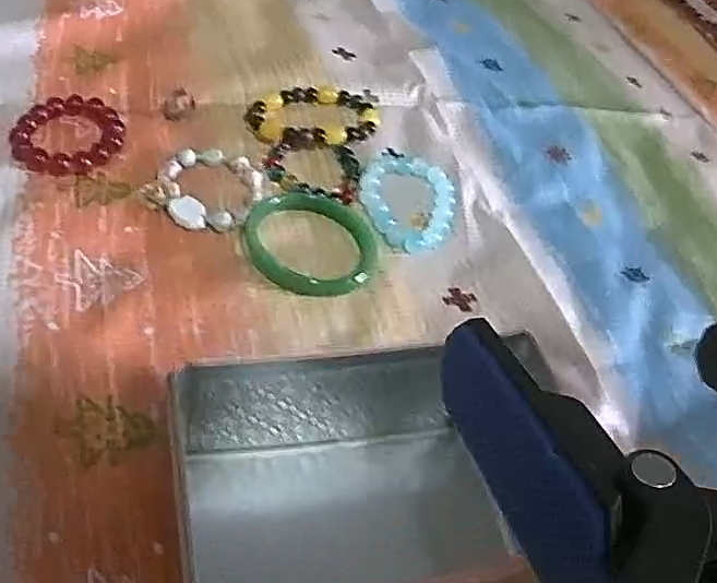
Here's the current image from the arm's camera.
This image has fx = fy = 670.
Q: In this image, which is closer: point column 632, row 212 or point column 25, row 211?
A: point column 25, row 211
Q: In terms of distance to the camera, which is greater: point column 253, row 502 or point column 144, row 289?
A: point column 144, row 289
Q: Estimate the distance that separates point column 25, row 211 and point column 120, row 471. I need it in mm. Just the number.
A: 156
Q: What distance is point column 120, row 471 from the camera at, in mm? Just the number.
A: 252
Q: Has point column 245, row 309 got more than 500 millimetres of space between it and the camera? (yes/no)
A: No
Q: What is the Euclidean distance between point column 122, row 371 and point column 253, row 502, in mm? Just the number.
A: 83
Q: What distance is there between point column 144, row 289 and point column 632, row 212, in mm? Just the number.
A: 355
